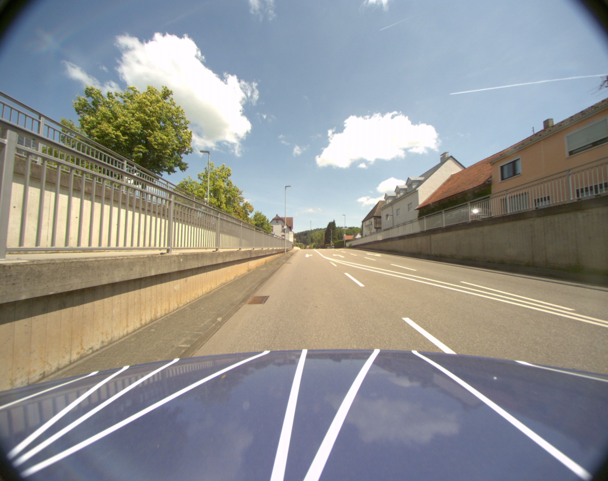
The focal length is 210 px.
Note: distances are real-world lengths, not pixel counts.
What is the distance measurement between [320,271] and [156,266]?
8.95m

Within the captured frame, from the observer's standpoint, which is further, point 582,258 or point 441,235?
point 441,235

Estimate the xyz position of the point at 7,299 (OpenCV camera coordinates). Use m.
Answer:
(-2.62, 0.49, 1.88)

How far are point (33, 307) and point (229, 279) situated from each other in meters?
5.57

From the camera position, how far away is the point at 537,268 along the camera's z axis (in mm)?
9112

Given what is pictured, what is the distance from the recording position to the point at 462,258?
1349cm

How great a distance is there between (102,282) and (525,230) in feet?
46.9

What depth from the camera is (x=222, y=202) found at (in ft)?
81.0

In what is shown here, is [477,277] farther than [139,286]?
Yes

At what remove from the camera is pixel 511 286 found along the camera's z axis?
7051mm

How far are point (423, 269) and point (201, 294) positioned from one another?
36.3ft

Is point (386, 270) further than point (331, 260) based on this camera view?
No

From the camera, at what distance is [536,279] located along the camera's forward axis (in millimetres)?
8118

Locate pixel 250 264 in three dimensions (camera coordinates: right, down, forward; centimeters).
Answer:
(-269, 107, 1053)

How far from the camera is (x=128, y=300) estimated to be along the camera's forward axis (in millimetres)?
3285

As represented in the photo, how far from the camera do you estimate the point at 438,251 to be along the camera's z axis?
52.4ft

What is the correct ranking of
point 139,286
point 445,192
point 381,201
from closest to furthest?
point 139,286 < point 445,192 < point 381,201

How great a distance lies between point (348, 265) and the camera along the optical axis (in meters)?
14.2

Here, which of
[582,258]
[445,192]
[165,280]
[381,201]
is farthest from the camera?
[381,201]

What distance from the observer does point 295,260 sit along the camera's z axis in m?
19.1

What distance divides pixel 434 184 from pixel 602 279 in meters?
27.1

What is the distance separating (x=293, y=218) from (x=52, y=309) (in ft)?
231

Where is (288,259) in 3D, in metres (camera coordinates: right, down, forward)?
(-1.54, 1.59, 20.16)
